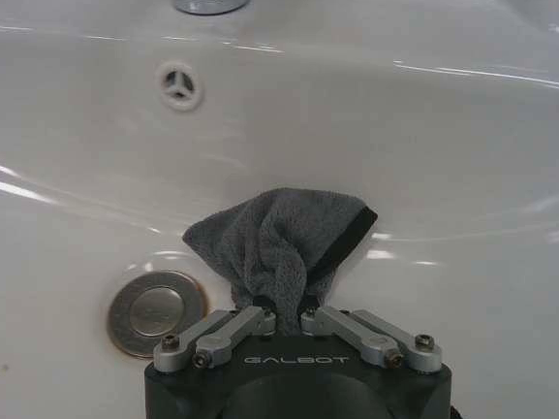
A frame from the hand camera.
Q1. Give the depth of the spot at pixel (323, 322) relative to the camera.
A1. 15.9 cm

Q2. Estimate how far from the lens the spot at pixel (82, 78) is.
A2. 24.4 cm

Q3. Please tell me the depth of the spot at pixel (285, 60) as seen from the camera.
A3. 21.6 cm

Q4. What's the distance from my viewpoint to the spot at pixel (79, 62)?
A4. 23.9 cm

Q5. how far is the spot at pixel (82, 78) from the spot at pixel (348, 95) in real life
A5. 17.2 cm

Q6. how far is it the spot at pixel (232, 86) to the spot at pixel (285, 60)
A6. 3.6 cm

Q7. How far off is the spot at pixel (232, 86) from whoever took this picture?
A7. 22.7 cm

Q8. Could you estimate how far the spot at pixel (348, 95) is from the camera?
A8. 21.5 cm

